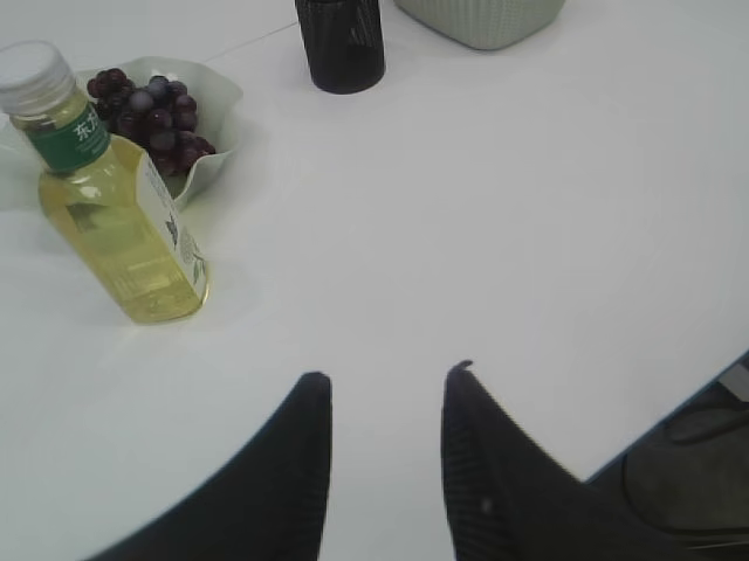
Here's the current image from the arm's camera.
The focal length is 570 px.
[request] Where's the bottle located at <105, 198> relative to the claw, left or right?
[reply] Left, judging by the image.
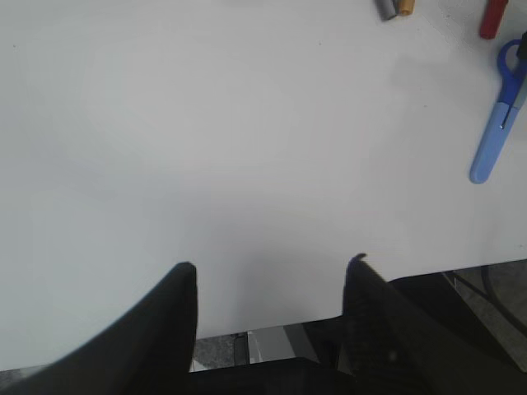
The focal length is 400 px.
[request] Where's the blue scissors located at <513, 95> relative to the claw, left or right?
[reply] Right, judging by the image.
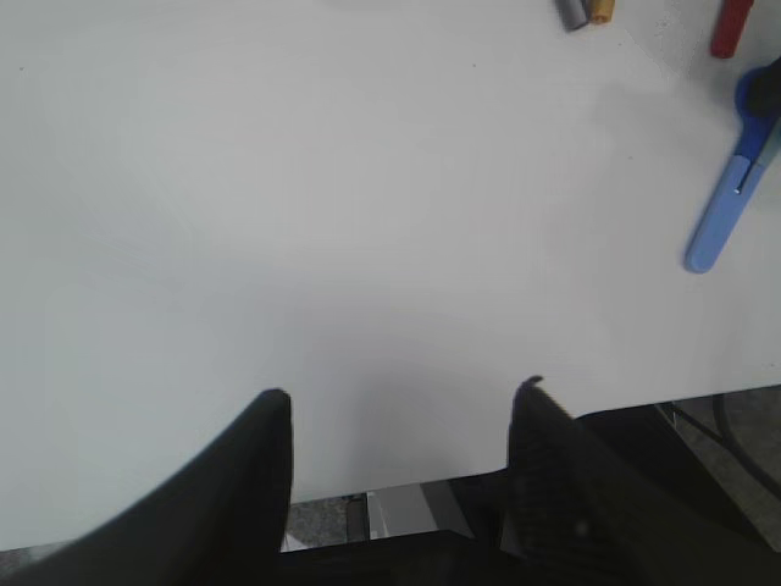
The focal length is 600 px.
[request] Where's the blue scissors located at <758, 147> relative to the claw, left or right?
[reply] Right, judging by the image.
